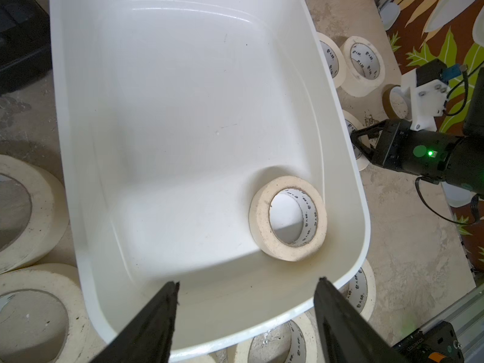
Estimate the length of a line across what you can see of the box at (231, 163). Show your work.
Physical span ≈ 32.7 cm
Endpoints: (66, 187), (351, 146)
Span in pixels = √((351 − 66)² + (187 − 146)²) = 288 px
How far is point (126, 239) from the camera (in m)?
0.25
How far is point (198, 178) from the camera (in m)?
0.30
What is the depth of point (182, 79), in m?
0.33
